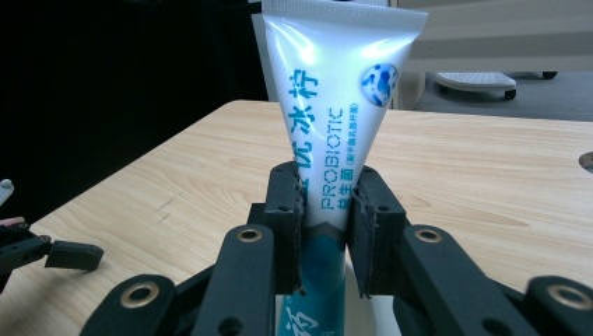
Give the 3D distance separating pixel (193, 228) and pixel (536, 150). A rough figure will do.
Roughly 36 cm in a straight line.
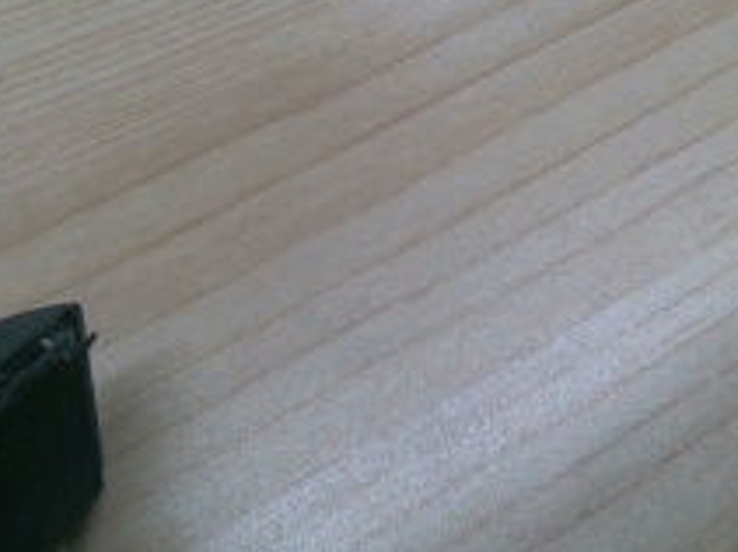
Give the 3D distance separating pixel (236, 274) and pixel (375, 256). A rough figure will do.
Roughly 2 cm in a straight line.
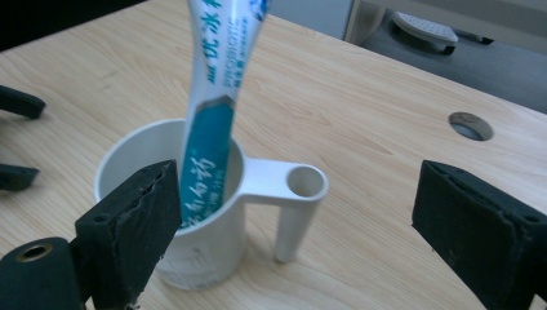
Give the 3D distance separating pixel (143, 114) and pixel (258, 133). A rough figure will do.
Roughly 13 cm in a straight line.
